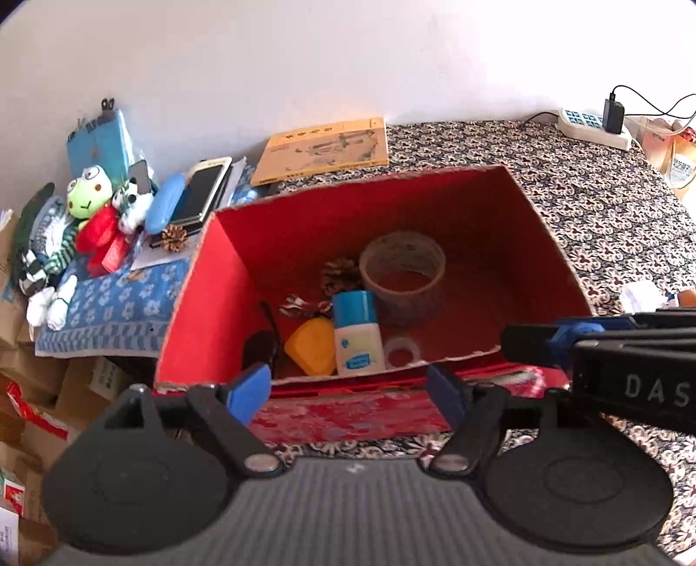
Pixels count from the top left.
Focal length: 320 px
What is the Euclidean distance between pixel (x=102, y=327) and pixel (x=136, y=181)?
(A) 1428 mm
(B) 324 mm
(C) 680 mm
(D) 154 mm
B
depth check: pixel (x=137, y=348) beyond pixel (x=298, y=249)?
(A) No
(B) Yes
B
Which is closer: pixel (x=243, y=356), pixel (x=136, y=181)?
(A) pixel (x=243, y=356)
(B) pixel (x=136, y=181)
A
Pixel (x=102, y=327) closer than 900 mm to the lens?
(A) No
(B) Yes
B
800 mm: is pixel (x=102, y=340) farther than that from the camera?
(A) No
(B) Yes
A
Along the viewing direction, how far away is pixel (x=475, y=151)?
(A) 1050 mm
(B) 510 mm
B
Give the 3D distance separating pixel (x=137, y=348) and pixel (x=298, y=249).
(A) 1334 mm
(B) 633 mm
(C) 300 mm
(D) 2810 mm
C
